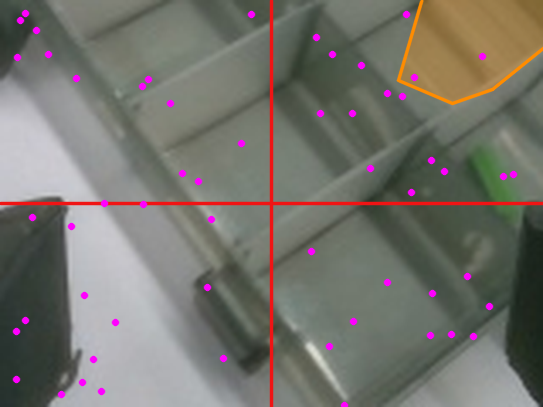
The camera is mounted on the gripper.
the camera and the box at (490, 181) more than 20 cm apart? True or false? True.
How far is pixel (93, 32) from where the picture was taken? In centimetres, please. 23.8 cm.
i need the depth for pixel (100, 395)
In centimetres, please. 20.0 cm.
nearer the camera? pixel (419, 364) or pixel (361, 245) Pixel (419, 364).
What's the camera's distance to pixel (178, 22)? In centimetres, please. 24.8 cm.
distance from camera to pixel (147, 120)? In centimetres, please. 20.3 cm.
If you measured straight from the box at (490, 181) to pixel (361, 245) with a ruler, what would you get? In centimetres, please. 4.9 cm.
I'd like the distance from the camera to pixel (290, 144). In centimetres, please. 23.7 cm.
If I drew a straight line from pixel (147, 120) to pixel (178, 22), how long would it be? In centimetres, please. 5.9 cm.
